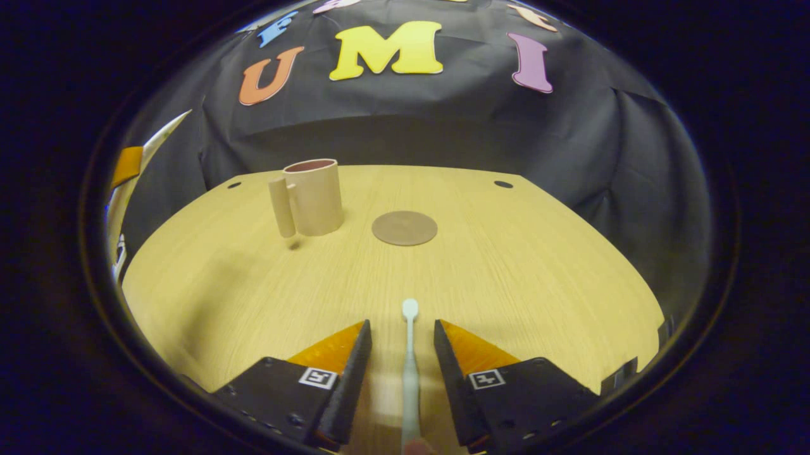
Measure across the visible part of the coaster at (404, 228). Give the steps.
Physical size: about 9.2 cm
Edge pixels: (371, 228), (437, 228)
Size in pixels = 437 - 371 = 66 px
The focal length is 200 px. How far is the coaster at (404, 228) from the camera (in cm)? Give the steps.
Depth = focal length * physical size / size in pixels = 200 * 9.2 / 66 = 27.9 cm
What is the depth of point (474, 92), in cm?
41.2
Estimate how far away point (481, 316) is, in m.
0.156
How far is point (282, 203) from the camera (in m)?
0.202
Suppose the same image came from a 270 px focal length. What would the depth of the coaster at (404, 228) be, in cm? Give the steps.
Depth = focal length * physical size / size in pixels = 270 * 9.2 / 66 = 37.6 cm
